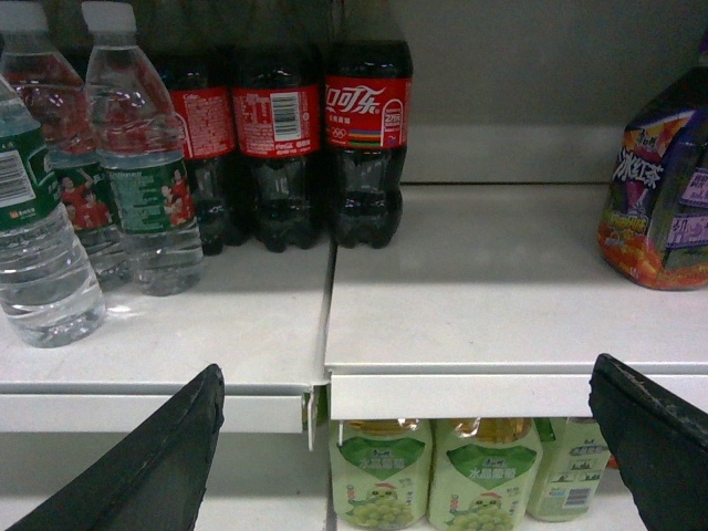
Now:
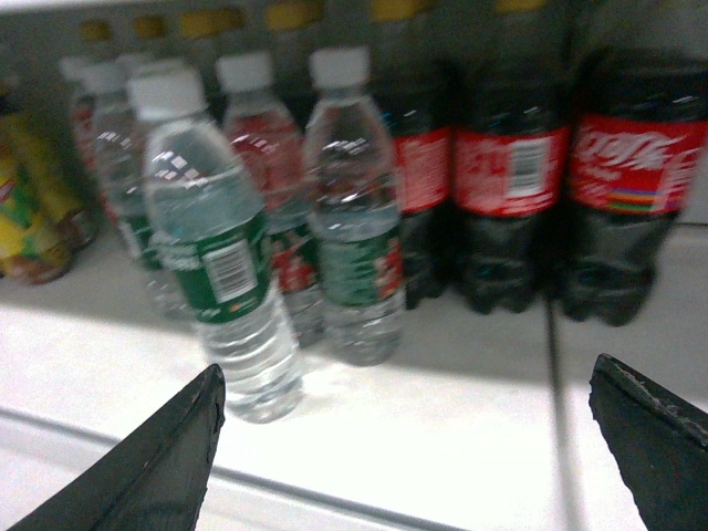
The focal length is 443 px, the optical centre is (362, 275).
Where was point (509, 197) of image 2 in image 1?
[276, 141]
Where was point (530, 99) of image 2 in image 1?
[280, 61]
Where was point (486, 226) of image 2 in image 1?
[264, 168]
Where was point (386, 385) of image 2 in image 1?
[186, 306]
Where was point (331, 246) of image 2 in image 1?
[117, 175]
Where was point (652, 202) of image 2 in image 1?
[379, 140]
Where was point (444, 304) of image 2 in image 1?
[245, 249]
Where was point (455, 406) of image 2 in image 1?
[244, 313]
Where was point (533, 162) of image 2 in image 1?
[289, 111]
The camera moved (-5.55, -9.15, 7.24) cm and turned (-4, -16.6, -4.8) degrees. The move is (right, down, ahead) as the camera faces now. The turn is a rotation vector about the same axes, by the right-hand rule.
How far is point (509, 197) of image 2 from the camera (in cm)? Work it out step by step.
Match in image 1: (276, 141)
Lens distortion: small
Corrected for the turn = (276, 141) rotated by (4, 16.6, 4.8) degrees = (418, 106)
Parallax in x = 418 - 509 = -91 px
Pixels from centre = 418 - 362 = 56 px
Depth = (focal length * move right - pixels from centre * move ahead) / parallax = (443 * (-5.55) - 56 * 7.24) / (-91) = (-2458.65 - 405.44) / (-91) = -2864.09 / (-91) = 31.5 cm
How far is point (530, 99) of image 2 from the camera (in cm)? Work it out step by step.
Match in image 1: (280, 61)
Lens distortion: small
Corrected for the turn = (280, 61) rotated by (4, 16.6, 4.8) degrees = (429, 22)
Parallax in x = 429 - 530 = -101 px
Pixels from centre = 429 - 362 = 67 px
Depth = (focal length * move right - pixels from centre * move ahead) / parallax = (443 * (-5.55) - 67 * 7.24) / (-101) = (-2458.65 - 485.08) / (-101) = -2943.73 / (-101) = 29.1 cm
